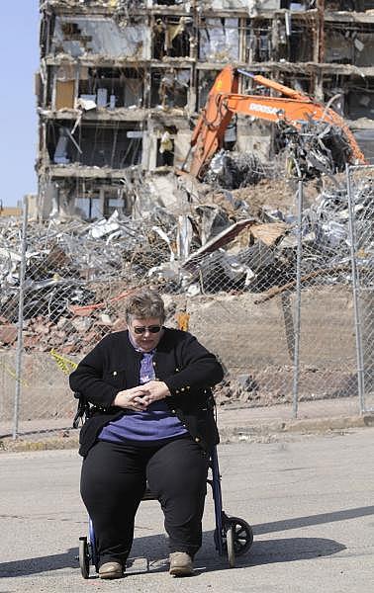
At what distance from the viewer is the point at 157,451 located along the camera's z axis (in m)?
5.24

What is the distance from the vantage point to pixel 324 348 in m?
13.3

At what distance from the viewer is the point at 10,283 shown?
597 inches

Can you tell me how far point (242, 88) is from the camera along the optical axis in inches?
1865

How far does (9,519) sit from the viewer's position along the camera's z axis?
6.72 meters

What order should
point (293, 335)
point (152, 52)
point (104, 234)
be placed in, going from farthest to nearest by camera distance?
point (152, 52) → point (104, 234) → point (293, 335)

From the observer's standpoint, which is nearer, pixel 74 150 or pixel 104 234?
pixel 104 234

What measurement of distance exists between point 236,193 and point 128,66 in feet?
101

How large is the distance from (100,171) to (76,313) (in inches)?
1428

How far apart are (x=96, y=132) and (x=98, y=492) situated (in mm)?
47352

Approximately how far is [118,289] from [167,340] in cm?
895

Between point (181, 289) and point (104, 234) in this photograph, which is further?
point (104, 234)

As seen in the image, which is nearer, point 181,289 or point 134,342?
point 134,342

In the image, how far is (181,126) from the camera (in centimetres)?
4962

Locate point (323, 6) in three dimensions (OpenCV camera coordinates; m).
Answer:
(6.83, -14.58, 51.41)

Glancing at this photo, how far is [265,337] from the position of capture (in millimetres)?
13281

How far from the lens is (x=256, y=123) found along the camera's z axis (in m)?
45.8

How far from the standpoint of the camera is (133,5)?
2002 inches

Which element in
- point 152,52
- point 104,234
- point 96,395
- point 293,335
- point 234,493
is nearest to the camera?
point 96,395

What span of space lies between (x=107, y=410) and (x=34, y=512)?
6.37ft

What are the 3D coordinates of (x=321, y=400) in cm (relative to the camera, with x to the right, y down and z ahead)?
(164, 128, 1255)

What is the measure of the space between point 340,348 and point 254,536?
7573mm

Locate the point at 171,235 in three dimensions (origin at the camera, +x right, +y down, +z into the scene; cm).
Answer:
(-26, -104, 1753)
